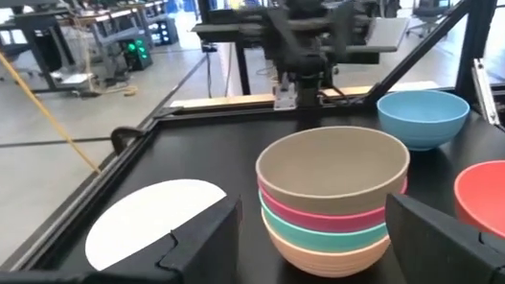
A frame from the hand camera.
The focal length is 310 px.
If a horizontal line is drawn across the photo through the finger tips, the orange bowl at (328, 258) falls below it.
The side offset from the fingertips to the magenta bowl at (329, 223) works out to 2.4cm to the right.
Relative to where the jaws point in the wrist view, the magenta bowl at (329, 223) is 8.5cm down.
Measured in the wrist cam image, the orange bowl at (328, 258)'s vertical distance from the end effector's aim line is 12.3cm down.
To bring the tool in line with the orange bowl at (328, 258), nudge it right.
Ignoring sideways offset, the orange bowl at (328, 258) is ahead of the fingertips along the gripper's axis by 12.8cm.
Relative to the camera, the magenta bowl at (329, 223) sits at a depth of 25.5cm.
